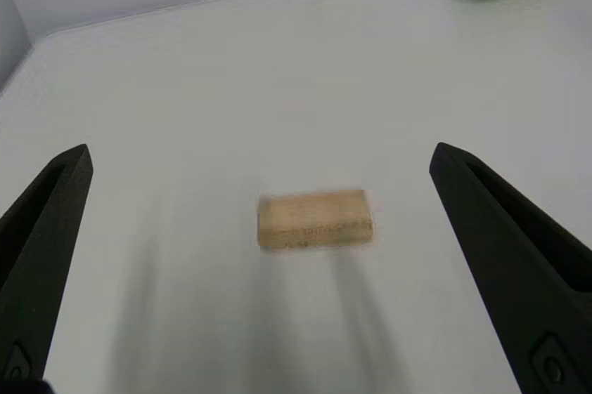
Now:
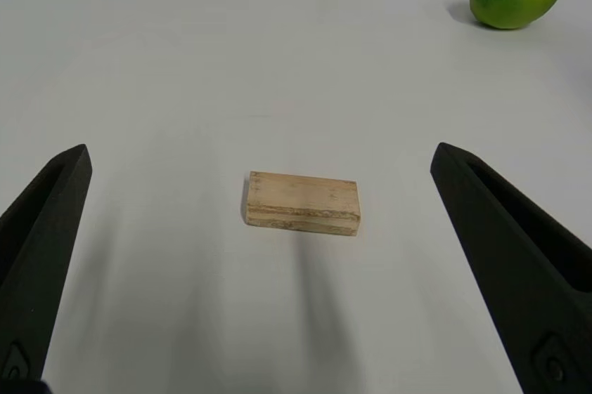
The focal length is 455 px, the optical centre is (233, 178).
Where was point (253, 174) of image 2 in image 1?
[263, 200]
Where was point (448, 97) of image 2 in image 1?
[450, 79]
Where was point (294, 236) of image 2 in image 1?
[311, 254]
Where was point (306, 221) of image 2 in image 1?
[320, 238]
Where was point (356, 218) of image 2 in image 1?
[368, 226]
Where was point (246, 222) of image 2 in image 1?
[263, 248]
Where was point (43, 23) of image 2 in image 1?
[52, 91]
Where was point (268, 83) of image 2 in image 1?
[268, 104]
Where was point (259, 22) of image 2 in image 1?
[252, 45]
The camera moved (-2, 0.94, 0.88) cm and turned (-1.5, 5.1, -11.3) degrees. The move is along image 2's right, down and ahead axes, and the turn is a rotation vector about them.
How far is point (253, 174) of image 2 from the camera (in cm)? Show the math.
Same point in image 1: (263, 200)
Lens distortion: small
With the camera's turn undone = (263, 200) rotated by (1.5, -5.1, 11.3) degrees = (219, 190)
Parallax in x = 219 - 253 = -34 px
Pixels from centre = 219 - 233 = -14 px
Depth = (focal length · move right - pixels from centre · move ahead) / parallax = (455 · (-2) - (-14) · 0.88) / (-34) = (-910 - (-12.32)) / (-34) = -897.68 / (-34) = 26.4 cm
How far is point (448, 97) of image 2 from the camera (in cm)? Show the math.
Same point in image 1: (450, 79)
Lens distortion: small
With the camera's turn undone = (450, 79) rotated by (1.5, -5.1, 11.3) degrees = (419, 110)
Parallax in x = 419 - 448 = -29 px
Pixels from centre = 419 - 233 = 186 px
Depth = (focal length · move right - pixels from centre · move ahead) / parallax = (455 · (-2) - 186 · 0.88) / (-29) = (-910 - 163.68) / (-29) = -1073.68 / (-29) = 37.0 cm
